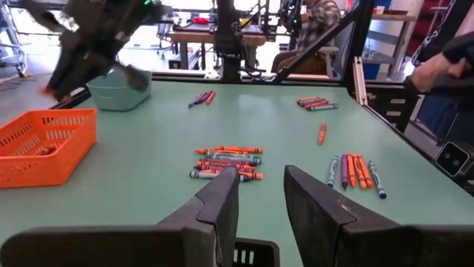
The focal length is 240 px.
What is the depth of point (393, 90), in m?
0.800
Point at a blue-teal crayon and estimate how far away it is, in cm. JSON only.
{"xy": [331, 106], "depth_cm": 63.6}
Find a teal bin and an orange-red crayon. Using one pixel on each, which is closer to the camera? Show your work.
Teal bin: pixel (115, 97), depth ~ 55.2 cm
Orange-red crayon: pixel (369, 182), depth ~ 35.9 cm
Depths: 35.9 < 55.2
Answer: orange-red crayon
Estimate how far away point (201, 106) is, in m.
0.615
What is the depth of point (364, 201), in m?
0.330
